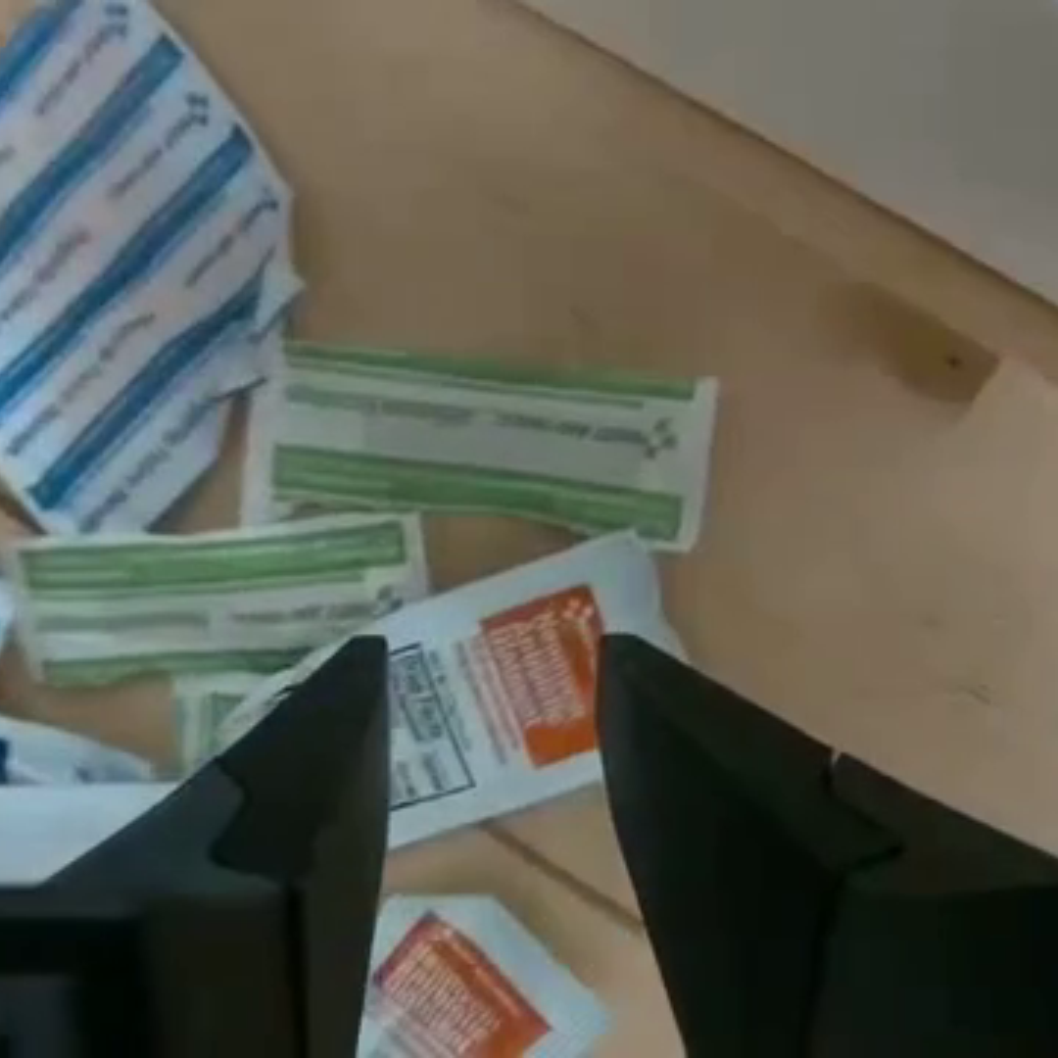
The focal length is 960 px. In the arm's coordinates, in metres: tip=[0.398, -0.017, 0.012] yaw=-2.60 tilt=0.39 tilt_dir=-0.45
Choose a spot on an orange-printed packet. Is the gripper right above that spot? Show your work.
Orange-printed packet: pixel (501, 706)
Going straight down, the gripper lands at: (530, 659)
Gap right in the picture: about -0.004 m
Gap up in the picture: about -0.007 m
Picture right, in the arm's axes = (cos(yaw), sin(yaw)) = (cos(-2.60), sin(-2.60)) = (-0.857, -0.516)
Picture up, in the arm's axes = (-sin(yaw), cos(yaw)) = (0.516, -0.857)
Move = gap right * picture right + gap up * picture up = -0.004 * (-0.857, -0.516) + (-0.007) * (0.516, -0.857) = (0.000, 0.008) m
New position = tip + move = (0.398, -0.017) + (0.000, 0.008) = (0.398, -0.009) m
Length of the move = sqrt(0.000^2 + 0.008^2) = 0.008 m
Lined up (within 0.02 m)? 0.008 < 0.02, so yes
